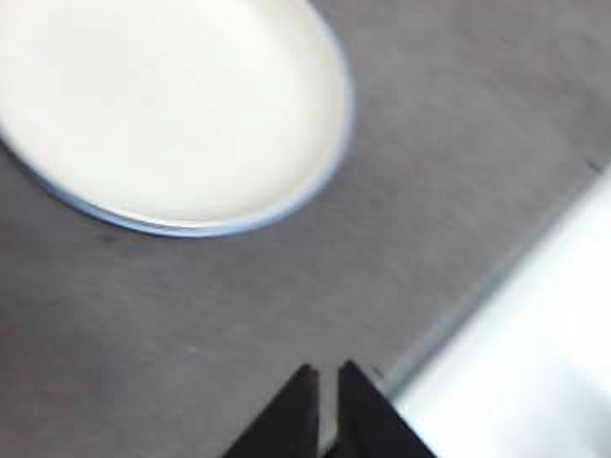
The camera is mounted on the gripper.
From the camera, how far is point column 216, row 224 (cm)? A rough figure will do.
about 41 centimeters
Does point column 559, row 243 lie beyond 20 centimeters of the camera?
yes
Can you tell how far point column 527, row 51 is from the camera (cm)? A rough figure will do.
about 54 centimeters
